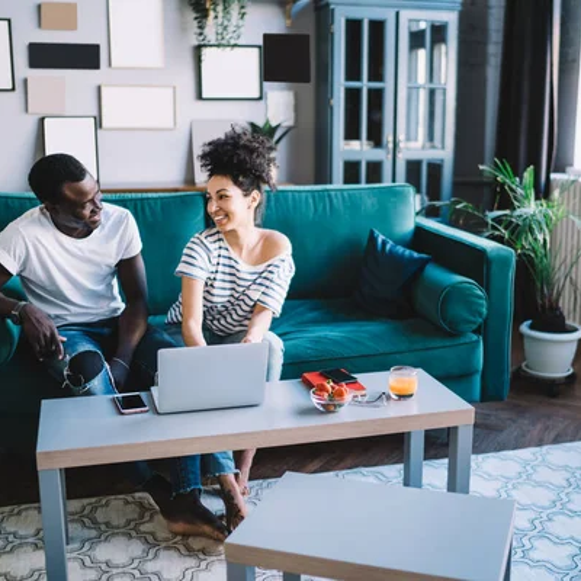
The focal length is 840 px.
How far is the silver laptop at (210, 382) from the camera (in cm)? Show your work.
Edge pixels: (150, 389), (267, 379)
Actual size ≈ 25.4 cm
Size in the image = sqrt((267 - 150)^2 + (389 - 379)^2) = 117 px
Distance from the camera = focal length * actual size / size in the image = 840 * 25.4 / 117 = 182.4 cm
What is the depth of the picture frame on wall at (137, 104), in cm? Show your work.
Edge pixels: (99, 107), (176, 107)
Actual size ≈ 39.5 cm
Size in the image = 176 - 99 = 77 px
Distance from the camera = focal length * actual size / size in the image = 840 * 39.5 / 77 = 430.9 cm
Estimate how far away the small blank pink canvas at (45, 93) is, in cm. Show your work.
Edge pixels: (26, 95), (65, 95)
Actual size ≈ 19.7 cm
Size in the image = 65 - 26 = 39 px
Distance from the camera = focal length * actual size / size in the image = 840 * 19.7 / 39 = 424.3 cm
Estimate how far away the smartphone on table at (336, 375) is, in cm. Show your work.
Edge pixels: (322, 375), (354, 376)
Actual size ≈ 8.0 cm
Size in the image = sqrt((354 - 322)^2 + (376 - 375)^2) = 32 px
Distance from the camera = focal length * actual size / size in the image = 840 * 8.0 / 32 = 210.0 cm
